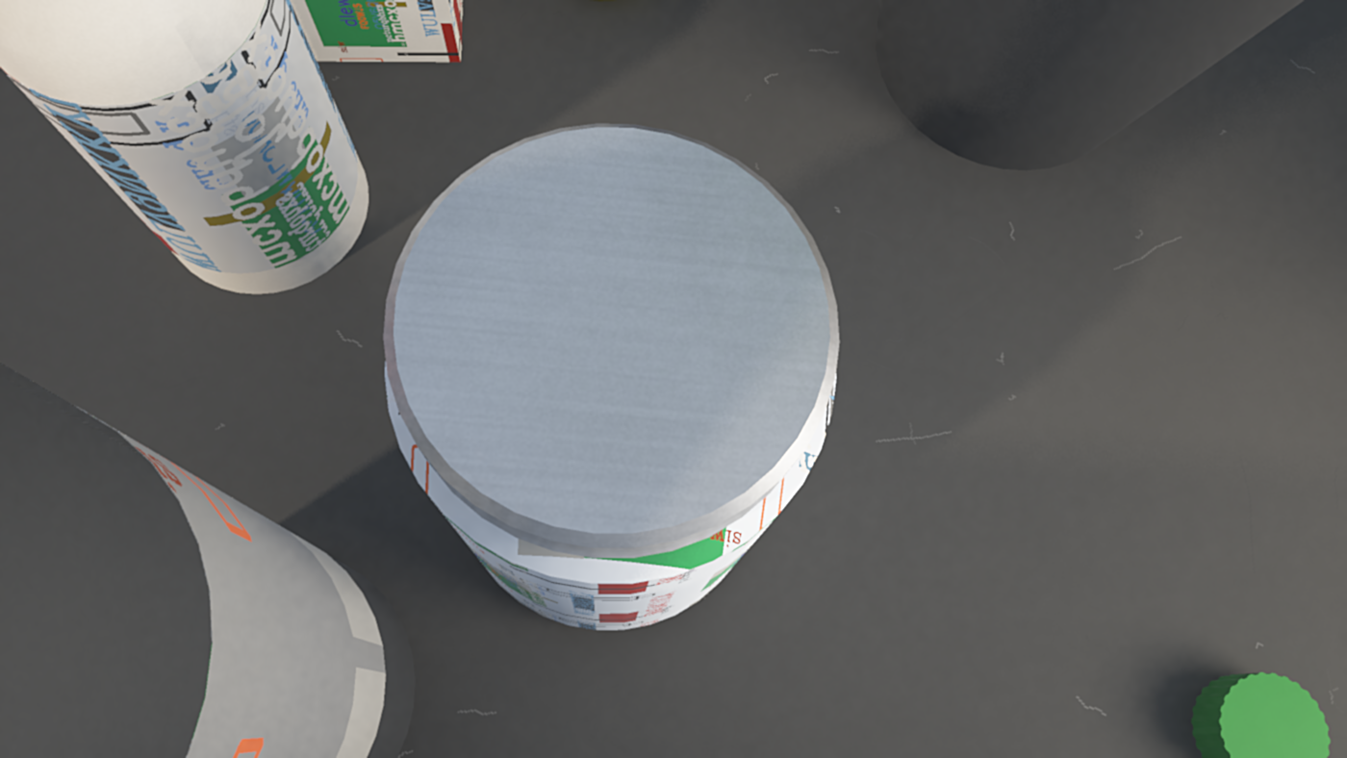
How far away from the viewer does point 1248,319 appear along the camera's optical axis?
0.323 meters

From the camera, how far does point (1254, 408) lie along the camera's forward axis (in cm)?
31.4

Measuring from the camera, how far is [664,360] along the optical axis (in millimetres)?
170

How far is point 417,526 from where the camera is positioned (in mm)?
286

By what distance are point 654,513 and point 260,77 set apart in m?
0.141

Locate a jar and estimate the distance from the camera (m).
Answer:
[610, 366], 0.170 m

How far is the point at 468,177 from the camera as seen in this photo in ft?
0.586

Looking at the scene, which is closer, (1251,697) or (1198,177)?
(1251,697)

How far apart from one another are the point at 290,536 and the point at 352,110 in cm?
16.9

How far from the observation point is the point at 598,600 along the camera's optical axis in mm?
205

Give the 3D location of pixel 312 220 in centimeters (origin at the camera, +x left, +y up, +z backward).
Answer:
(9.9, 4.4, -28.2)

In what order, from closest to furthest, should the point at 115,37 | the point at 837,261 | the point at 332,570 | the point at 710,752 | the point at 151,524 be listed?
the point at 151,524
the point at 115,37
the point at 332,570
the point at 710,752
the point at 837,261

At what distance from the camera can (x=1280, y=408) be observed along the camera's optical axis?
1.031ft

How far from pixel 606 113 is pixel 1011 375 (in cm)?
15.2

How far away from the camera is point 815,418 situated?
170 mm

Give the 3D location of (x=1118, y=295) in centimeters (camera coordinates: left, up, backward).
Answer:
(-14.0, 2.6, -32.3)

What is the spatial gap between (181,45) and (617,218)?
99mm
